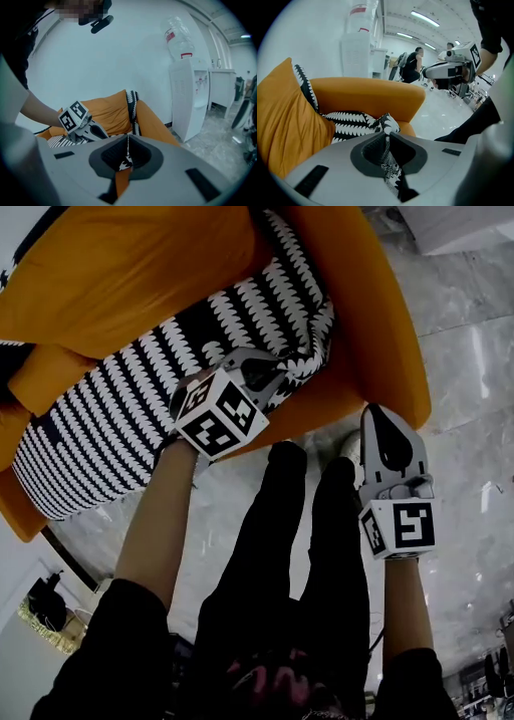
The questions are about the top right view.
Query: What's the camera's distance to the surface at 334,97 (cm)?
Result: The distance between the lens and the surface at 334,97 is 21.5 centimeters.
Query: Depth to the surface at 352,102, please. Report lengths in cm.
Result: From the lens, the surface at 352,102 is about 23.3 centimeters away.
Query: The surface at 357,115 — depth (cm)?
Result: In camera coordinates, the surface at 357,115 has a depth of 25.9 centimeters.
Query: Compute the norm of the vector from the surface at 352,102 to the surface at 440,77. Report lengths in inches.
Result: The real-world distance between the surface at 352,102 and the surface at 440,77 is approximately 11.9 inches.
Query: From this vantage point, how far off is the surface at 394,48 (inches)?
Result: In this image, the depth of the surface at 394,48 is roughly 130.1 inches.
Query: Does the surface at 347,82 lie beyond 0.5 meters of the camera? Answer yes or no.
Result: no
